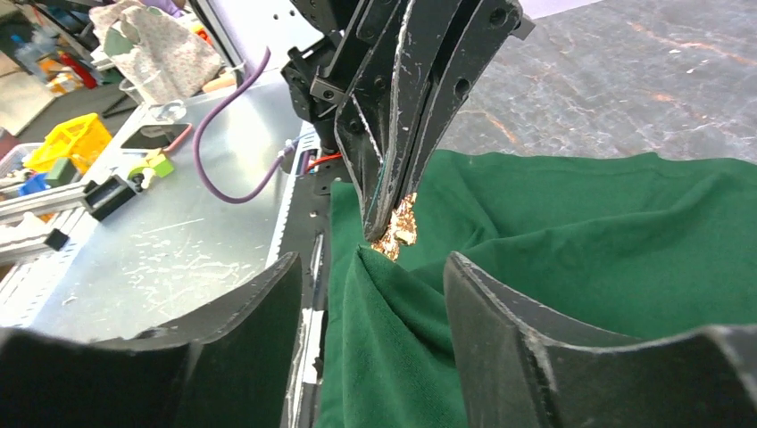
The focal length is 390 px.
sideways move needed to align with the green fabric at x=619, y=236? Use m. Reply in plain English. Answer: I'd say 0.208 metres right.
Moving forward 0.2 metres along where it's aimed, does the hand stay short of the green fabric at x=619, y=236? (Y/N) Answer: N.
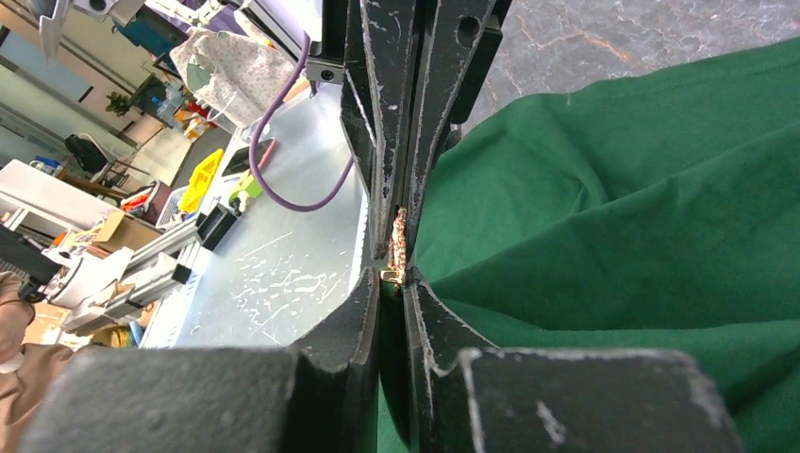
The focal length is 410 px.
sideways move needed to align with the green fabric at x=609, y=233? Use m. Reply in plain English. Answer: I'd say 0.129 metres right.
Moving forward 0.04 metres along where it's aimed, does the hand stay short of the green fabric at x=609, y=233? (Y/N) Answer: Y.
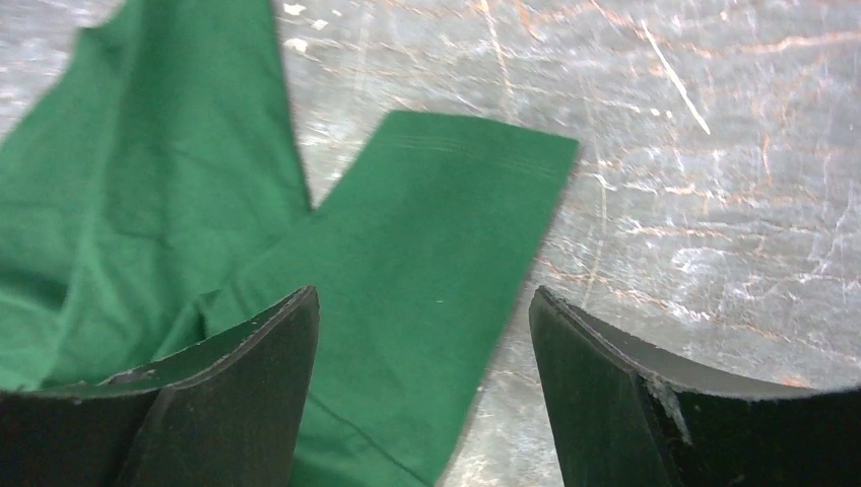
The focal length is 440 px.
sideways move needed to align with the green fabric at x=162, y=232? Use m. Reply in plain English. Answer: I'd say 0.167 metres left.
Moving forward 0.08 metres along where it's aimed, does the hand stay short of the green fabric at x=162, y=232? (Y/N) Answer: Y.
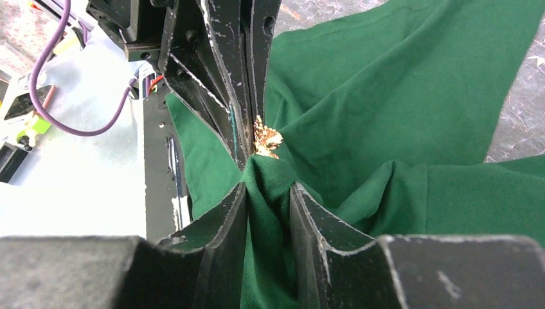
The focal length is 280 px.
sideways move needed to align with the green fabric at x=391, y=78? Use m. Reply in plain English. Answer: I'd say 0.128 metres right.
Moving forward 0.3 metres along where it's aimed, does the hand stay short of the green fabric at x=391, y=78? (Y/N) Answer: N.
